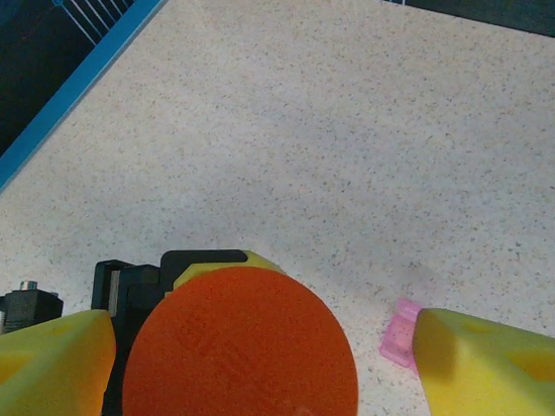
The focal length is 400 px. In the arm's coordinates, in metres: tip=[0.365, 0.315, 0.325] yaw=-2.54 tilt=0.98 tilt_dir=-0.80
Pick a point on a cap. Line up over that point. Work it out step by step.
Cap: at (235, 325)
Spot straight below the gripper: (262, 329)
Gap right in the image ~ -0.004 m
Gap up in the image ~ -0.001 m
Image right, in the arm's axes = (cos(yaw), sin(yaw)) = (cos(-2.54), sin(-2.54)) = (-0.824, -0.566)
Image up, in the arm's axes = (-sin(yaw), cos(yaw)) = (0.566, -0.824)
Move = gap right * image right + gap up * image up = -0.004 * (-0.824, -0.566) + (-0.001) * (0.566, -0.824) = (0.003, 0.003) m
New position = tip + move = (0.365, 0.315) + (0.003, 0.003) = (0.368, 0.318) m
Length of the move = sqrt(0.003**2 + 0.003**2) = 0.004 m
Lined up before moving (within 0.02 m)? 0.004 < 0.02, so yes
